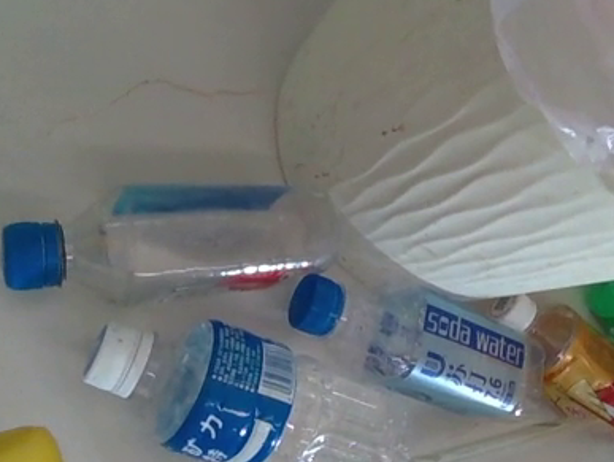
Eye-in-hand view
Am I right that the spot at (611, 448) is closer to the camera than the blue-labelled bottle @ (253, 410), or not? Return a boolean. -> false
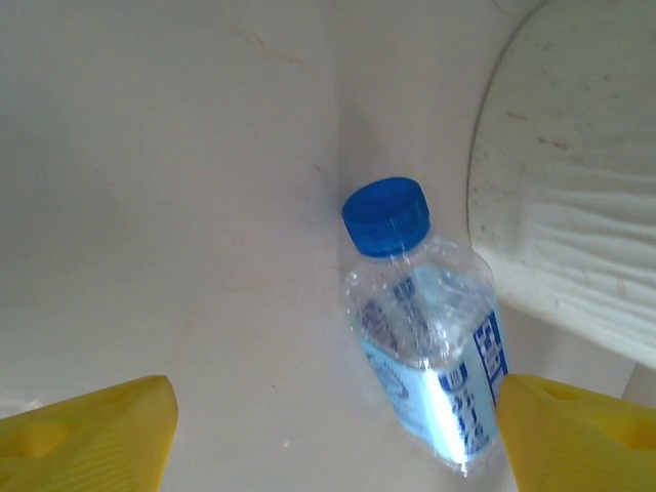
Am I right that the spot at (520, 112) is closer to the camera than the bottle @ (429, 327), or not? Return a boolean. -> false
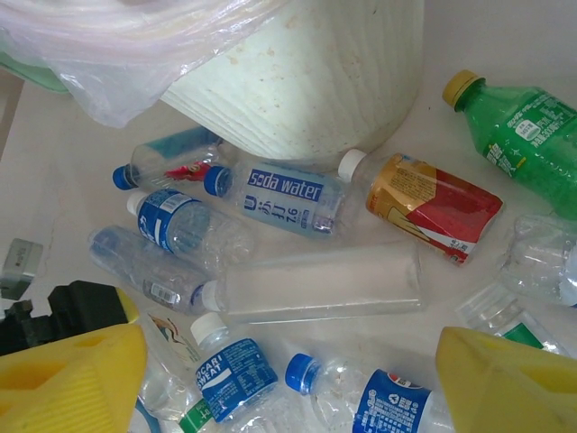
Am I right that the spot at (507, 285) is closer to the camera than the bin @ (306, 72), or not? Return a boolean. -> false
